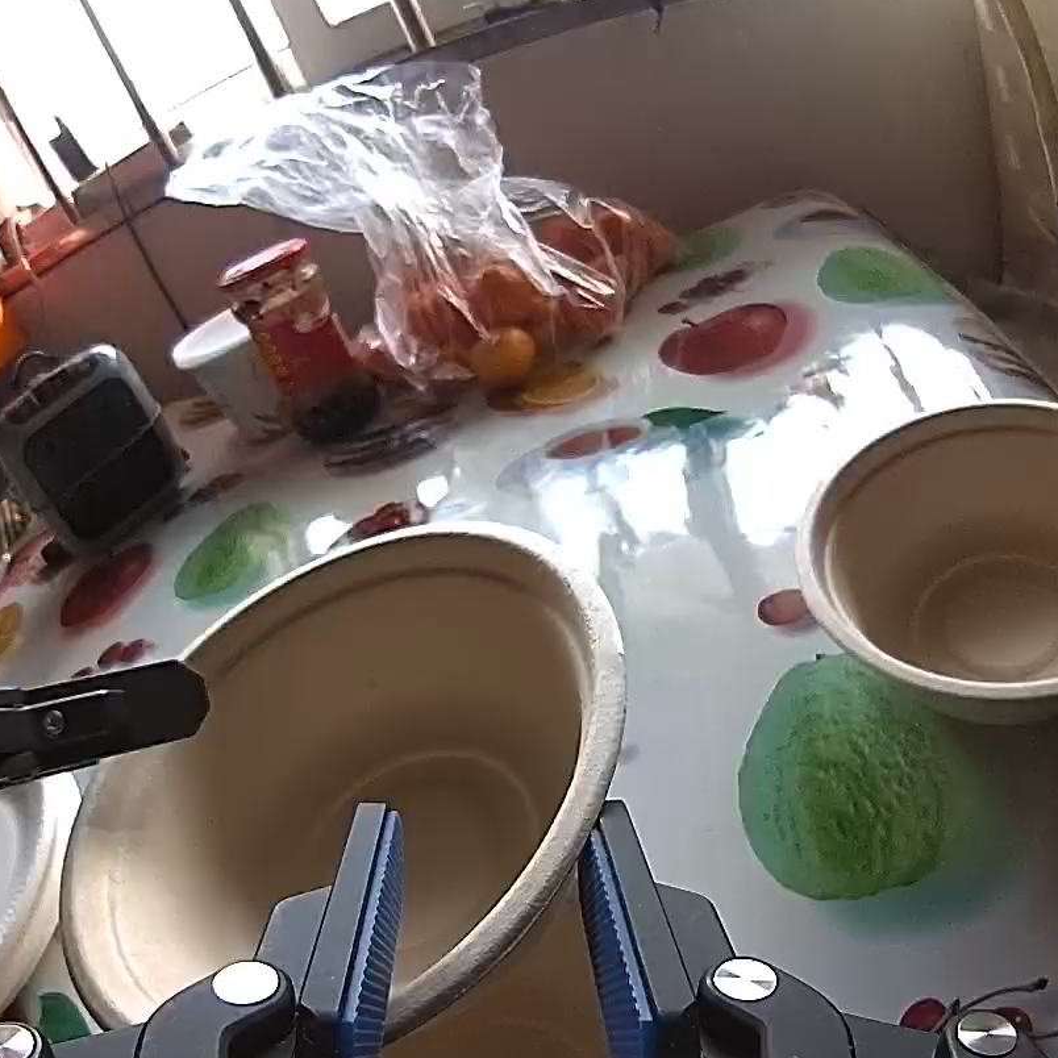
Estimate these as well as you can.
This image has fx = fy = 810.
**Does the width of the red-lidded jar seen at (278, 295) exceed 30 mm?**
yes

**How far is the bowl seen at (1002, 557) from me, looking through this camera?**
around 24.4 cm

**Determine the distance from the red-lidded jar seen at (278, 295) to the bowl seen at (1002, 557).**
around 43.7 cm

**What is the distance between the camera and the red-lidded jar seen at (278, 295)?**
around 48.4 cm

